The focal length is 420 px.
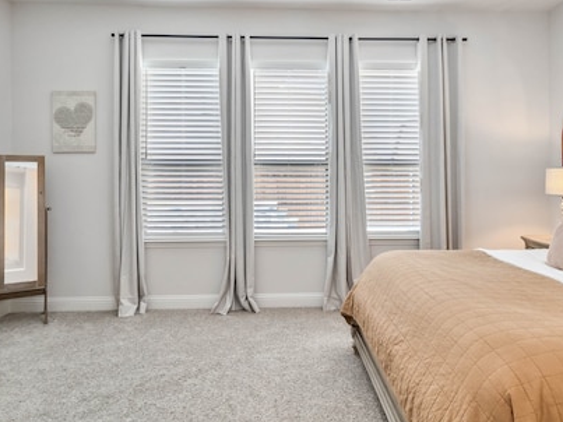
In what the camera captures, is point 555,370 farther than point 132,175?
No

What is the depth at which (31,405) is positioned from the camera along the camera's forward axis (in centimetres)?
230

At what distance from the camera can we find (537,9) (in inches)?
151

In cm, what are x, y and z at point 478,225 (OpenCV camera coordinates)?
(190, 14, 400)

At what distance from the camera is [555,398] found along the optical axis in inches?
39.9

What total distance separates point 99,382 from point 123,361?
296mm

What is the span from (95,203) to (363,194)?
2.46 meters

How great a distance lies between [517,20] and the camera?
12.8 feet

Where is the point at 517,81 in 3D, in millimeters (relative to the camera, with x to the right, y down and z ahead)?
(2262, -1238, 3919)

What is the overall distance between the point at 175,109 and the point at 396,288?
2.81 m

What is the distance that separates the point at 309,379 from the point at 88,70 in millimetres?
3287

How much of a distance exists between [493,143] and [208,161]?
2.72 metres

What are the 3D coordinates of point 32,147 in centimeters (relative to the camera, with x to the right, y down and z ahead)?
(-225, -58, 393)

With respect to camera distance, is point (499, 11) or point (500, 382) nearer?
point (500, 382)

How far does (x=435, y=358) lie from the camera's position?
1.40 metres

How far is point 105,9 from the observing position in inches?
153

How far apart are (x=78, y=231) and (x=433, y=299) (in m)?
3.36

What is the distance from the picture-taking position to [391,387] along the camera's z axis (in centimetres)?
179

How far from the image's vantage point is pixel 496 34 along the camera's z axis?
3.90 m

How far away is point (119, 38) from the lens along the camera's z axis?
151 inches
